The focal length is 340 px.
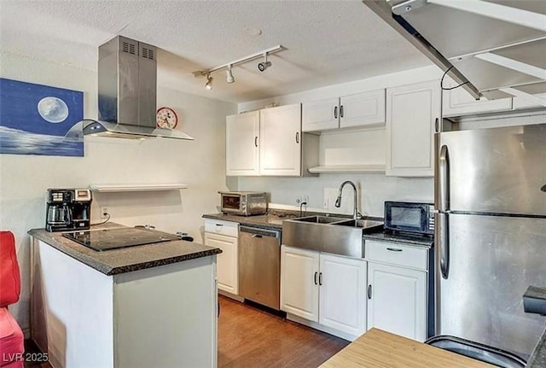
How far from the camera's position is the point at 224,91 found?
151 inches

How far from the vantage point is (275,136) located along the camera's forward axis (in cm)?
363

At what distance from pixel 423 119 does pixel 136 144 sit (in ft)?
8.83

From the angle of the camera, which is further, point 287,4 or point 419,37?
point 287,4

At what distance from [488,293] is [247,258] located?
2098mm

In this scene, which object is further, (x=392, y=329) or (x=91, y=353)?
(x=392, y=329)

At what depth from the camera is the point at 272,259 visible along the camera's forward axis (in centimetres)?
322

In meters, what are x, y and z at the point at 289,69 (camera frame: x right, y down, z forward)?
(0.15, -1.02, 3.01)

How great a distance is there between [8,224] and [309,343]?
2.60 meters

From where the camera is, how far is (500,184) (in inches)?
77.0

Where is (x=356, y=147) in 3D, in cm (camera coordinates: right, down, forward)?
(84, -37, 339)

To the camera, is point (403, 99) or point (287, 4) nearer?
point (287, 4)

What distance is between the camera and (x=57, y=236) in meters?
2.42

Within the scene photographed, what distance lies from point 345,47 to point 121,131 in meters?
1.69

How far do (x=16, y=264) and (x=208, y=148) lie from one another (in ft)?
7.34

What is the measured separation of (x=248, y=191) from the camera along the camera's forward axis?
13.9 ft

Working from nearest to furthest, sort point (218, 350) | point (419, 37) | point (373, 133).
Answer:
point (419, 37) < point (218, 350) < point (373, 133)

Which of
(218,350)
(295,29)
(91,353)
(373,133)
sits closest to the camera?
(91,353)

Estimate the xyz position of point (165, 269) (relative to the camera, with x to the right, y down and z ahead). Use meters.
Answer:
(-0.58, 0.46, 1.82)

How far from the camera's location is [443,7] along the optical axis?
691 mm

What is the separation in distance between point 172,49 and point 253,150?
5.12 ft

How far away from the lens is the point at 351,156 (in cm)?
342

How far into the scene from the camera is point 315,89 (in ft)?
12.0
